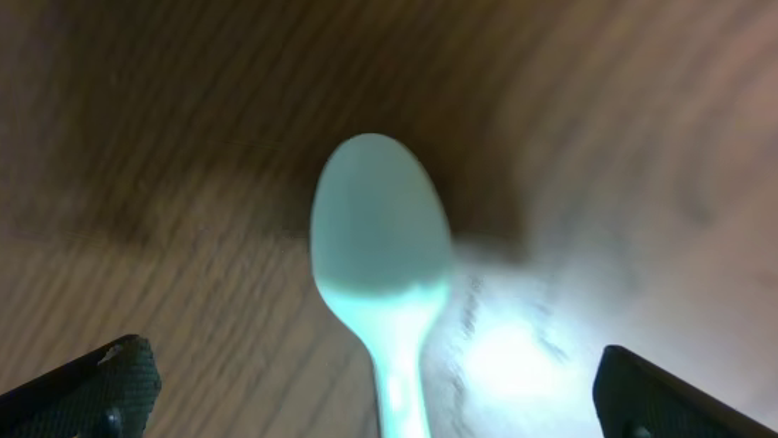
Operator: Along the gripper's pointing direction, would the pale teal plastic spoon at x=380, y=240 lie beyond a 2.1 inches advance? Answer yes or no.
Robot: No.
